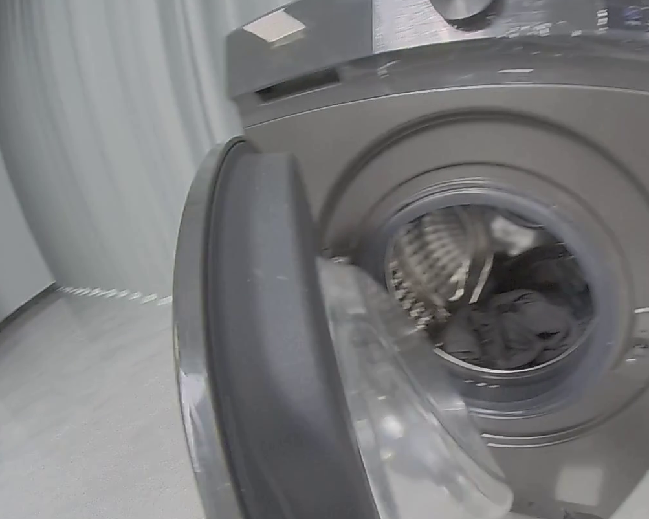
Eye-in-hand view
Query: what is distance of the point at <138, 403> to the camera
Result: Relative to the camera, the point at <138, 403> sits at a depth of 113.4 cm.
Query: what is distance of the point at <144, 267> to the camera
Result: Relative to the camera, the point at <144, 267> sits at a depth of 185.5 cm.
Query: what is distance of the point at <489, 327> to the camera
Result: Relative to the camera, the point at <489, 327> sits at a depth of 50.4 cm.
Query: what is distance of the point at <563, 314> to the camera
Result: Relative to the camera, the point at <563, 314> sits at a depth of 43.9 cm.
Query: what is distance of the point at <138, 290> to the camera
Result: Relative to the camera, the point at <138, 290> sits at a depth of 203.1 cm.
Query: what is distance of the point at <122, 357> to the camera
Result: Relative to the camera, the point at <122, 357> sits at a depth of 150.0 cm.
